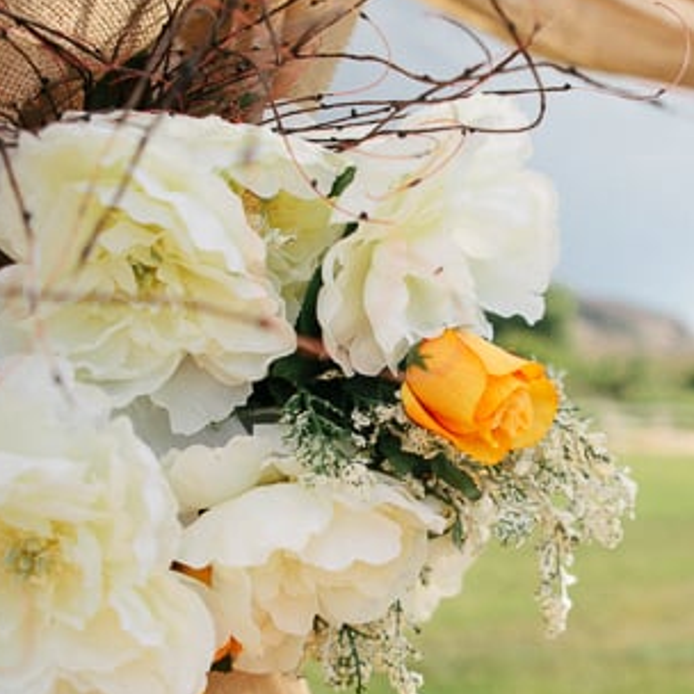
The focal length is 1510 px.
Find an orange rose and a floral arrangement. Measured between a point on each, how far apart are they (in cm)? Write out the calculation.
Orange rose: pixel (478, 396), depth ≈ 52.3 cm
Floral arrangement: pixel (213, 423), depth ≈ 52.8 cm
Offset in the image plane ≈ 9.3 cm
Depth offset = 52.8 − 52.3 = 0.5 cm
Distance = √(offset in the image plane² + depth offset²) = √(9.3² + 0.5²) = 9.3 cm
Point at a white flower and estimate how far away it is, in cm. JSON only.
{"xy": [12, 574], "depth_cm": 51.7}
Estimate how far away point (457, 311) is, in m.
0.528
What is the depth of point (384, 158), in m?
0.532
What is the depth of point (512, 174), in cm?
52.8
